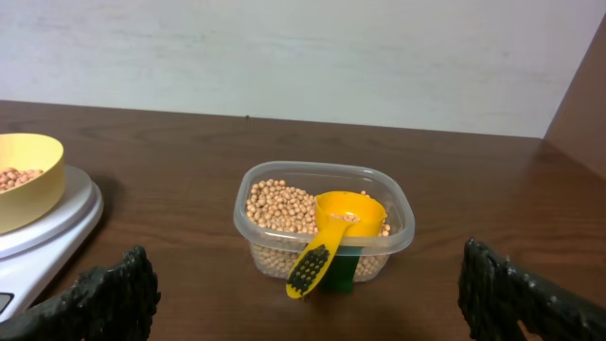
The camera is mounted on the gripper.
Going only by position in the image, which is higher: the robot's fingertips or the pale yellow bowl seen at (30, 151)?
In the image, the pale yellow bowl seen at (30, 151) appears higher than the robot's fingertips.
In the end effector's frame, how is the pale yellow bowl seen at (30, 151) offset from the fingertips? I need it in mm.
Go 274 millimetres left, 41 millimetres down and 214 millimetres forward.
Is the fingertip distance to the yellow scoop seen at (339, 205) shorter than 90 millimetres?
No.
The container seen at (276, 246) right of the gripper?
No.
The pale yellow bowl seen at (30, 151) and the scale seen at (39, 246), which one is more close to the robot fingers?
Should be the scale.
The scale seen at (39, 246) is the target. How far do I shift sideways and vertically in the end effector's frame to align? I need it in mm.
In the gripper's own frame, pointing the fingers straight at the scale seen at (39, 246) calls for a shift of 229 millimetres left and 101 millimetres down.
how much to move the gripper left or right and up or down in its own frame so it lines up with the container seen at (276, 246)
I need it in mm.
To line the gripper up with the container seen at (276, 246) in its own frame, it should move 19 millimetres left and 82 millimetres down.
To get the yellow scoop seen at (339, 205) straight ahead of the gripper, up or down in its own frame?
For pointing at the yellow scoop seen at (339, 205), the required vertical shift in the gripper's own frame is down.
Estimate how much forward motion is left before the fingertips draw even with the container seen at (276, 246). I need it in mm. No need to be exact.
119 millimetres.
